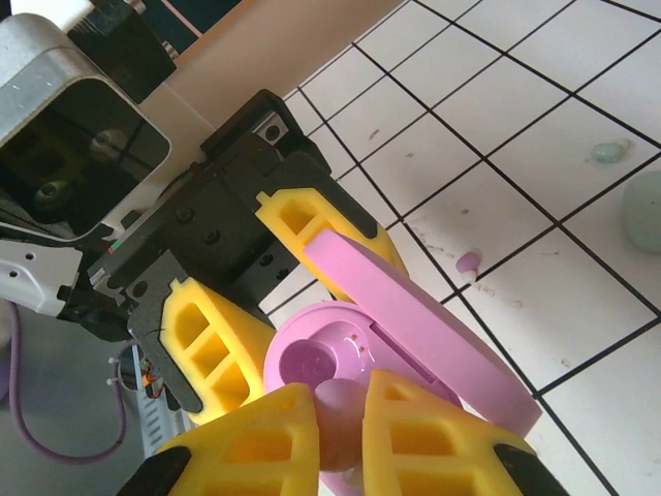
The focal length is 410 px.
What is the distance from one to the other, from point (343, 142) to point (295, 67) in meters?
0.198

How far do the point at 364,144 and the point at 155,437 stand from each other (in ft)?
1.321

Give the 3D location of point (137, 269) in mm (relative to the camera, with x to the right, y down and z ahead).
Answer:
(-67, 6, 142)

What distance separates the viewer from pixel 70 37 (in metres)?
0.094

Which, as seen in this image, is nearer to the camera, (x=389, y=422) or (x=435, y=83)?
(x=389, y=422)

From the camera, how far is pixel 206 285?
0.423 ft

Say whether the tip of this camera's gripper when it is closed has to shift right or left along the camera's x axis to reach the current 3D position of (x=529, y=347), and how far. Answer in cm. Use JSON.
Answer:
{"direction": "right", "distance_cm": 15.0}

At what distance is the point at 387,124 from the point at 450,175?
0.382 ft

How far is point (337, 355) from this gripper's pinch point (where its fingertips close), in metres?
0.023

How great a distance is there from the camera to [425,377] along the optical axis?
0.334ft

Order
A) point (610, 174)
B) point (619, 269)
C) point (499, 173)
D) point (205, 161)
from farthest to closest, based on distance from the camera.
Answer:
point (499, 173), point (610, 174), point (619, 269), point (205, 161)

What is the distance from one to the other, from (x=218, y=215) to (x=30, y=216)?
6.2 cm

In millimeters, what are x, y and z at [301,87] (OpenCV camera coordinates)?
(-43, -243, 600)

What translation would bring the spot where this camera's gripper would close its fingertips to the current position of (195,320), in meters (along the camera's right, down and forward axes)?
(-0.044, -0.013, 0.034)

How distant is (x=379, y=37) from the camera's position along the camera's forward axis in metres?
0.565

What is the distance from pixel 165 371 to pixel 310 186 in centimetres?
7.2

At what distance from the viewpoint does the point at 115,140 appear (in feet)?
0.315

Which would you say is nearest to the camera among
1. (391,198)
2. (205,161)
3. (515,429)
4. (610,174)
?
(515,429)

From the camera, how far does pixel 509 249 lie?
349mm

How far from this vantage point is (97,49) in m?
0.095

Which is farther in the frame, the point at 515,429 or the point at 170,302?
the point at 170,302

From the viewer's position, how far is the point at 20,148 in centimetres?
8.3

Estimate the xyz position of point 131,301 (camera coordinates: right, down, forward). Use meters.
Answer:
(-0.070, 0.017, 0.143)

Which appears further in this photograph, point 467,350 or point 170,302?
point 170,302

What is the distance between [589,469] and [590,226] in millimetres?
179

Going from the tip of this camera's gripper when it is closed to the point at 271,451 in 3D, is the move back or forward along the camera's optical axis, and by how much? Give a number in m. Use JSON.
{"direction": "back", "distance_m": 0.021}

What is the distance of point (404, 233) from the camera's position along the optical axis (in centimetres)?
40.6
